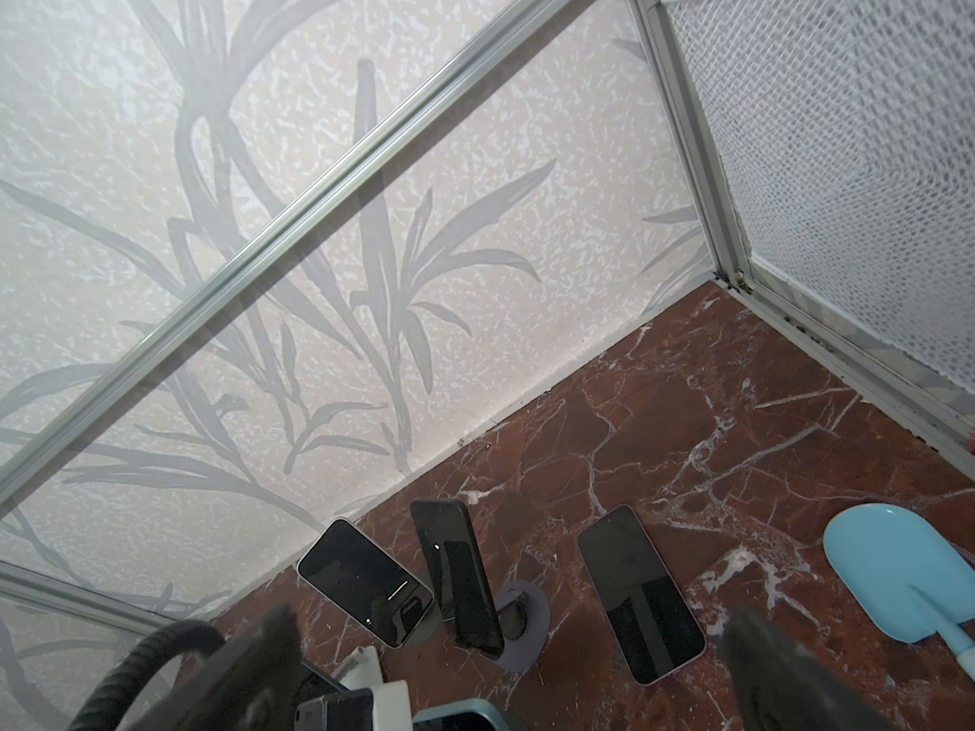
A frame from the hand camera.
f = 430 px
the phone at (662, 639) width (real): 69 mm
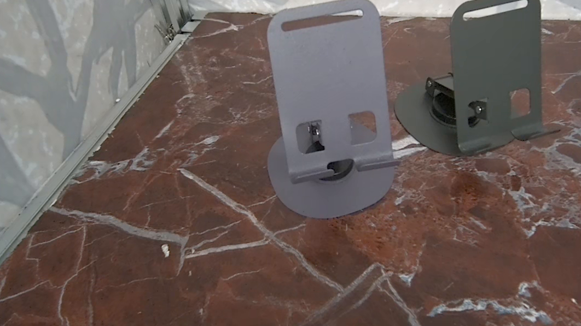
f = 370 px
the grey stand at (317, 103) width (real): 58 mm
